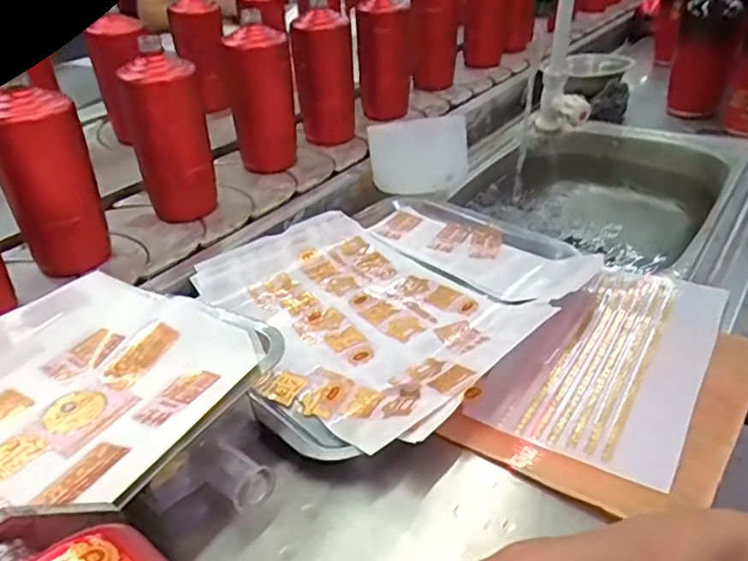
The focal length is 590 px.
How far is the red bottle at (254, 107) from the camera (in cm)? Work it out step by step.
Edge pixels: (252, 21), (270, 173)
True size ≈ 20.9 cm
Size in pixels = √((270 - 252)² + (173 - 21)²) = 153 px
Distance from the camera = focal length × true size / size in pixels = 590 × 20.9 / 153 = 80.6 cm
